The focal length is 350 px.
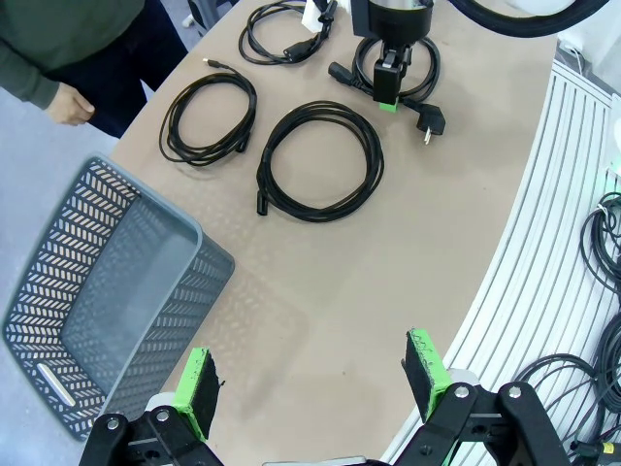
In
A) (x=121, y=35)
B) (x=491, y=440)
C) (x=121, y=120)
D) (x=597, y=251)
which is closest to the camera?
(x=491, y=440)

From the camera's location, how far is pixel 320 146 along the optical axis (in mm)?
466

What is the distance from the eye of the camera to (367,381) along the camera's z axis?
396mm

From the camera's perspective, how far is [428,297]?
410 mm

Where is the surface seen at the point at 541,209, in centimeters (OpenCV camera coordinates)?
(42.4, -7.9, 56.4)

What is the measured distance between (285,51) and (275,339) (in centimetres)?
42.3

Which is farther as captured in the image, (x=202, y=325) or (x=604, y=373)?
(x=604, y=373)

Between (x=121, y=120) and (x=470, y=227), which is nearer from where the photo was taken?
(x=470, y=227)

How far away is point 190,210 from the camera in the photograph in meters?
0.467

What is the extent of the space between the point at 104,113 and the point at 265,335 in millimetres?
727

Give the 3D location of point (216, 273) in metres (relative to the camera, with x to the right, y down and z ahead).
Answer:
(-0.116, 0.026, 0.392)

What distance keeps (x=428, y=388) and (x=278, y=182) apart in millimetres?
392

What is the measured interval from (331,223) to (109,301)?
0.341 metres

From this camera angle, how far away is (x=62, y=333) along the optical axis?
17.45 inches

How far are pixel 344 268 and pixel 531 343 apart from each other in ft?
1.254

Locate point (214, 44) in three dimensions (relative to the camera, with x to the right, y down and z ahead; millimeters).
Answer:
(-182, -369, 532)

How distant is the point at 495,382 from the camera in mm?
516

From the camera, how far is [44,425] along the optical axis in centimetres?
119.2

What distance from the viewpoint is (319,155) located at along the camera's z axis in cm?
46.3

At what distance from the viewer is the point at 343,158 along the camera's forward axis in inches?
18.07

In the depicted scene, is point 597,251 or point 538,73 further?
point 597,251

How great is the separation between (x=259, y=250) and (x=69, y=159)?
1.741 m

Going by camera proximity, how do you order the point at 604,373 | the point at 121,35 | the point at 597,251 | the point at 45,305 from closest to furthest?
1. the point at 45,305
2. the point at 604,373
3. the point at 597,251
4. the point at 121,35
